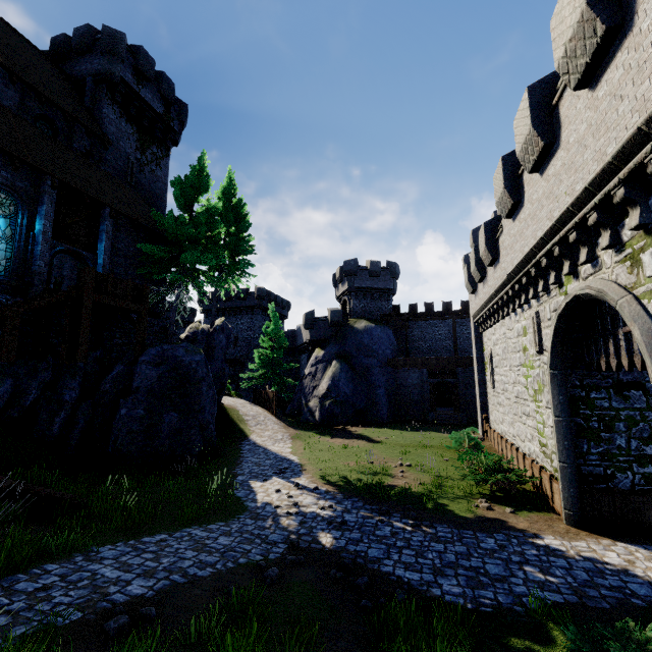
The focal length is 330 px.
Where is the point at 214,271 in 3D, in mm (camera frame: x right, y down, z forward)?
(-8501, -4154, 24844)

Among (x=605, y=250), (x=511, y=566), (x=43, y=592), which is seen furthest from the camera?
(x=511, y=566)

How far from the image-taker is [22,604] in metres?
5.19

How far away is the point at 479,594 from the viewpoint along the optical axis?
6730mm

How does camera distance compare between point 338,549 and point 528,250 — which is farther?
point 528,250

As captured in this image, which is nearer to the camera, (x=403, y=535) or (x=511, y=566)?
(x=511, y=566)

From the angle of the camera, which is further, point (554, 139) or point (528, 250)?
point (528, 250)

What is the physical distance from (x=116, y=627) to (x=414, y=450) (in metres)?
16.8

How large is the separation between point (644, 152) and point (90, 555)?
43.2 ft

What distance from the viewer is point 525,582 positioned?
7105mm

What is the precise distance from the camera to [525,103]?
8938 millimetres

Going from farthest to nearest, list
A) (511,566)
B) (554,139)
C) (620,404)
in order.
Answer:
(620,404) → (554,139) → (511,566)

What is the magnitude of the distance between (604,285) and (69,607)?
1169cm

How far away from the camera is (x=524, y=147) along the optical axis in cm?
933

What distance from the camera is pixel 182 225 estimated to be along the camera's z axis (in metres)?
19.1

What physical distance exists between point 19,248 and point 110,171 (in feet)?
35.3

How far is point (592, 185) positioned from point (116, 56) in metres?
29.8

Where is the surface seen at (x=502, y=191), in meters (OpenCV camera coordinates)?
(6.33, -4.83, 11.67)

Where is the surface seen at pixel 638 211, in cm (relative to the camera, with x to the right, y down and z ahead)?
(576, -211, 601)

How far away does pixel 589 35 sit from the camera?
5.96m

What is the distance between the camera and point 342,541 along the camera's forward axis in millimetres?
8922

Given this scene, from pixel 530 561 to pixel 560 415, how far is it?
4309 mm

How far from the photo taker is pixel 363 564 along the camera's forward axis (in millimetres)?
7820
